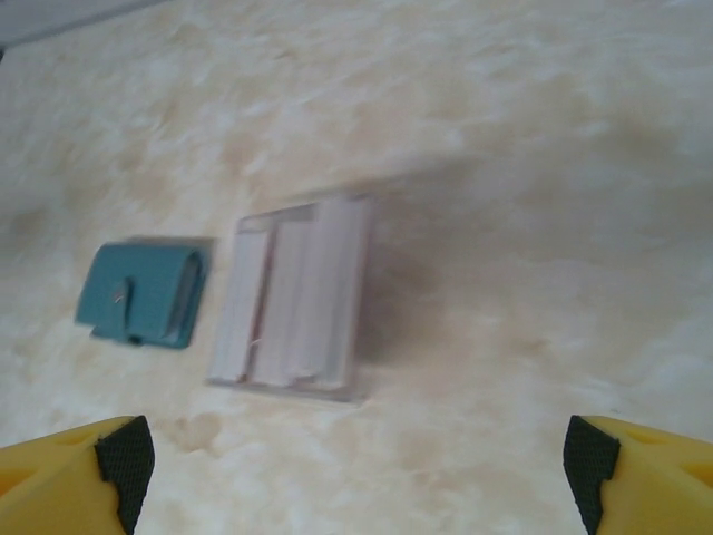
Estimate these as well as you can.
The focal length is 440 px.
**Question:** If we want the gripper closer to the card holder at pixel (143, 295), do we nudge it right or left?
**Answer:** Left

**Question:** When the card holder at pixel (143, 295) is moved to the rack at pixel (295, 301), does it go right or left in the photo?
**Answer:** Right

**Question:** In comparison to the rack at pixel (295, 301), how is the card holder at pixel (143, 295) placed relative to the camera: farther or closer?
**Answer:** Farther

